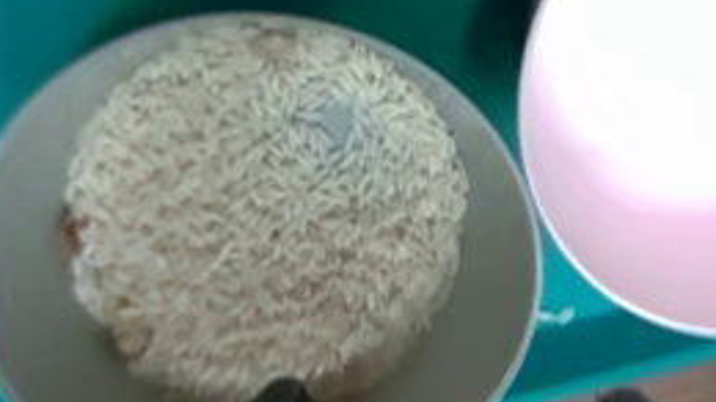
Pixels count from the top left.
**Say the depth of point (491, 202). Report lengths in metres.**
Roughly 0.207m

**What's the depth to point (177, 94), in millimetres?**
Roughly 216mm

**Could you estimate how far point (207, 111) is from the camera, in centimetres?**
Roughly 21.8cm

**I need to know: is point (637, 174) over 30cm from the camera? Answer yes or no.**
No

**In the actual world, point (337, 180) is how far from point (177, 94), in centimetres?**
Roughly 4.4cm

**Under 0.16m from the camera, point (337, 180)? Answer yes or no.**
No

